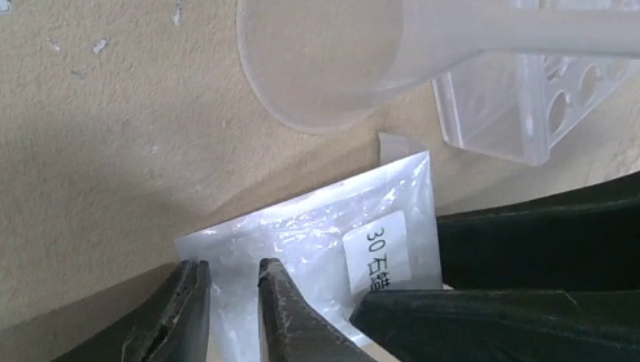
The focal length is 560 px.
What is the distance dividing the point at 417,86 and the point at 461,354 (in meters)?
0.085

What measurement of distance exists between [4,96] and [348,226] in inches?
3.71

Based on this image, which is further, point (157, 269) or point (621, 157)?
point (621, 157)

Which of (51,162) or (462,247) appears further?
(462,247)

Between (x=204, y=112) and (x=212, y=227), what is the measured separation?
0.103 feet

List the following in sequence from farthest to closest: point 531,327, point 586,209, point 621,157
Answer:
point 621,157 → point 586,209 → point 531,327

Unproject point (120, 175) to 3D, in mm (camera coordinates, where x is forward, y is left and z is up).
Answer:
(129, 48, 1)

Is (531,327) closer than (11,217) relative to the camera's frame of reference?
No

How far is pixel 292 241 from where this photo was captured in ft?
0.509

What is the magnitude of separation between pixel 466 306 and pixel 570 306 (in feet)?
0.079

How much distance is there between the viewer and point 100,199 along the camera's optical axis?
0.128m

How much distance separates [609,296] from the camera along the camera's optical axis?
0.442 ft

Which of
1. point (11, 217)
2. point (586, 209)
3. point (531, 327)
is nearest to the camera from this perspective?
point (11, 217)

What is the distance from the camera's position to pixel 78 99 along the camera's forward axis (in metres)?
0.119

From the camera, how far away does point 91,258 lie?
0.130 m

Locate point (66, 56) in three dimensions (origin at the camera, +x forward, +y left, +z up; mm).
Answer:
(115, 55, 27)

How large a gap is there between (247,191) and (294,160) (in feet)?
0.057

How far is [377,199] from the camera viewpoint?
16.2 centimetres

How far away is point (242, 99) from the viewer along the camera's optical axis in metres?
0.146

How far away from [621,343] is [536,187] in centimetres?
13.7

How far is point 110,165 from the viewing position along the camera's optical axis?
127 millimetres

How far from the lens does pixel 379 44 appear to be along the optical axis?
0.172 metres

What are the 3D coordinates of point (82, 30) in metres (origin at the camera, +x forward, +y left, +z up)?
(0.116, 0.052, 0.033)
